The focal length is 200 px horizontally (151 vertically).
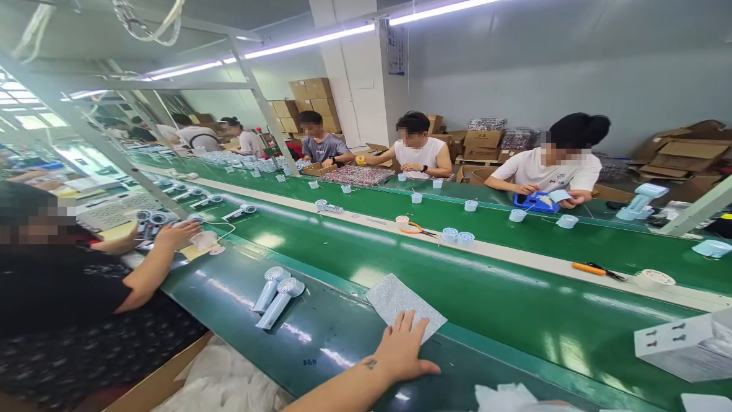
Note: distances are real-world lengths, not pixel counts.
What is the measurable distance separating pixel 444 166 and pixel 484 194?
37.2cm

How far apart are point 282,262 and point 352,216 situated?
0.39 metres

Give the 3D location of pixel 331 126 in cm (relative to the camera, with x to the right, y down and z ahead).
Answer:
(-67.8, -210.6, 394.0)

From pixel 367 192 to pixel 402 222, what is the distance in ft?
1.57

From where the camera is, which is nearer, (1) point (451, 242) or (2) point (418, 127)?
(1) point (451, 242)

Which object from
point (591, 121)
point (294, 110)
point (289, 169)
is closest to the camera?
point (591, 121)

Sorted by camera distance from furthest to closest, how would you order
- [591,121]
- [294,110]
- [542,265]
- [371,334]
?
[294,110] > [591,121] > [542,265] > [371,334]

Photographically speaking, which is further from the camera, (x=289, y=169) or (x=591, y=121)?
(x=289, y=169)

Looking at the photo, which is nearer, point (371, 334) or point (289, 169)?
point (371, 334)

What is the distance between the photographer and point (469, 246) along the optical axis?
686 millimetres

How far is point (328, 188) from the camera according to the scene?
52.66 inches

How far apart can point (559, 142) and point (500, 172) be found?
32.5 centimetres

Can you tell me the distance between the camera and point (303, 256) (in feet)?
2.62

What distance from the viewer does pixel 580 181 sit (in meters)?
0.90

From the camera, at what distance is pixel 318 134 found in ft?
6.41

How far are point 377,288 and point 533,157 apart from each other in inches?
49.58

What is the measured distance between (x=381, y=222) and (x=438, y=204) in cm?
35.7

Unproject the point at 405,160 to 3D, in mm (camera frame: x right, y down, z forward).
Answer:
(311, -468, 1480)

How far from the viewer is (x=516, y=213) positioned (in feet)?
2.70

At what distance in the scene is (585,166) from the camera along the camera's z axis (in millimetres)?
833

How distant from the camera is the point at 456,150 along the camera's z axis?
357.2 centimetres

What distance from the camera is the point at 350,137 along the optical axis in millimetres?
3998

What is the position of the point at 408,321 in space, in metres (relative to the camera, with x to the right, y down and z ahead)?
(0.096, 0.339, 0.442)
